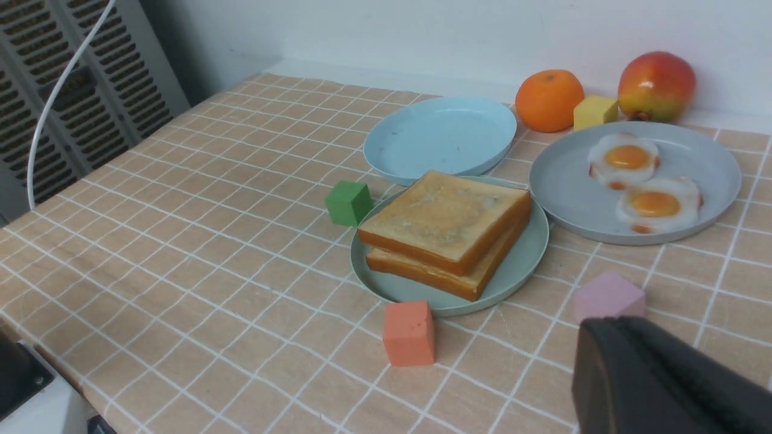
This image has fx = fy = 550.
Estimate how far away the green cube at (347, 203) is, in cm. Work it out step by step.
Physical size ≈ 5.3 cm
Opposite edges: (325, 201), (373, 206)
Size in pixels = √((373 - 325)² + (206 - 201)²) = 48 px
Distance = focal length · physical size / size in pixels = 550 · 5.3 / 48 = 60.7 cm
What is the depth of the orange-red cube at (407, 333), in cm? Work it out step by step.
Physical size ≈ 4.9 cm
Opposite edges: (406, 302), (410, 365)
Size in pixels = √((410 - 406)² + (365 - 302)²) = 63 px
Distance = focal length · physical size / size in pixels = 550 · 4.9 / 63 = 42.8 cm
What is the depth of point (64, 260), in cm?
65.4
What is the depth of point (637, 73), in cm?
57.3
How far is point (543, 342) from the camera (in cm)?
42.0
